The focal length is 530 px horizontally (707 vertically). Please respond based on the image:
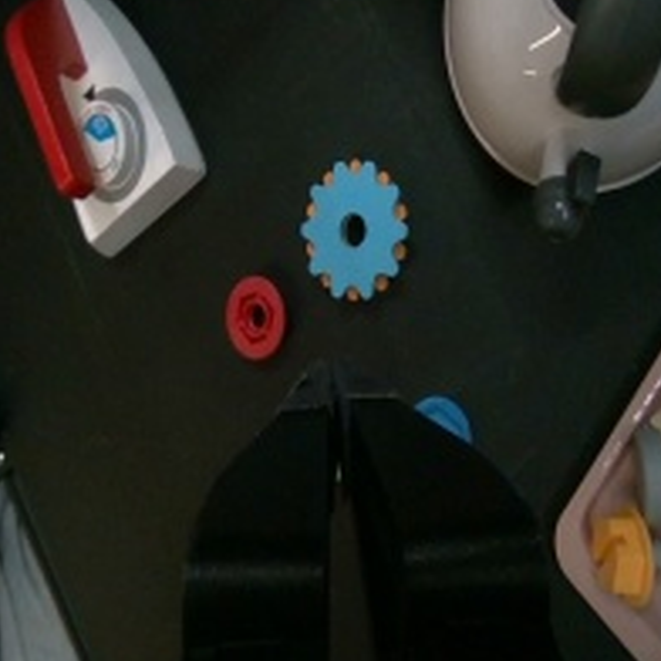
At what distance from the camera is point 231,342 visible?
0.297 meters

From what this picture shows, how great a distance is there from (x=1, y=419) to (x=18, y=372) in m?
0.028

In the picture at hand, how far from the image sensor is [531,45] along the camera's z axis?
0.198 meters

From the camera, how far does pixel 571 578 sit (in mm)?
250

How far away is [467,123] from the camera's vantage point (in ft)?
0.857

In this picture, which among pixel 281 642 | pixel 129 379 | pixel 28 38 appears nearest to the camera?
pixel 281 642

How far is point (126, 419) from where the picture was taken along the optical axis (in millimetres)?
314

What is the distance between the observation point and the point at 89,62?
262 millimetres

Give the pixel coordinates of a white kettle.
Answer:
[595,35]

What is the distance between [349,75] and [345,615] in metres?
0.217

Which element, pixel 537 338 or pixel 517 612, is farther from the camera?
pixel 537 338

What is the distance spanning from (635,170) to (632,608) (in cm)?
14.6

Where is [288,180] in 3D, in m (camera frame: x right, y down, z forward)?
(-0.023, -0.060, 0.283)

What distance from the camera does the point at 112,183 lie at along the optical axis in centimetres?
26.8

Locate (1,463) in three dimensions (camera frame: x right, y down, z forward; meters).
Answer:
(-0.215, 0.065, 0.337)

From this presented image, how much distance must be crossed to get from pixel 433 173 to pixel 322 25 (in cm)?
8.4

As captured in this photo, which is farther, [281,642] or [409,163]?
[409,163]

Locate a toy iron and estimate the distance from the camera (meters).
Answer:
[96, 116], 0.259 meters

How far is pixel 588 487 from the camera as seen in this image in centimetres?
24.6

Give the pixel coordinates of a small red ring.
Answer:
[257, 315]
